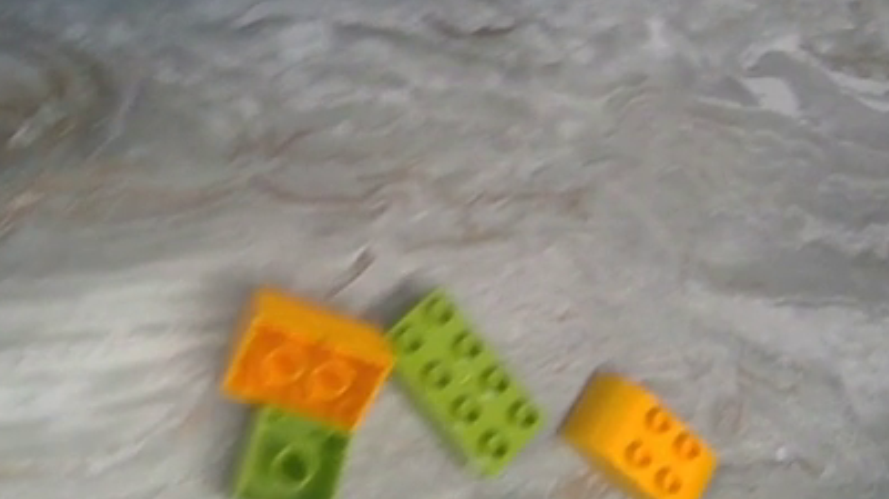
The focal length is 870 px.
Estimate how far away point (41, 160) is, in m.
0.290
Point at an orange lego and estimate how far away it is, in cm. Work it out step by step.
Position in the image: (617, 426)
Edges: (613, 479), (671, 415)
Size in the image = √((671 − 613)² + (479 − 415)²) = 86 px
True size ≈ 3.3 cm
Distance from the camera = focal length × true size / size in the image = 870 × 3.3 / 86 = 33.4 cm
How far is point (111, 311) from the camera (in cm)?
28.8
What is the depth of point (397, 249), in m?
0.331
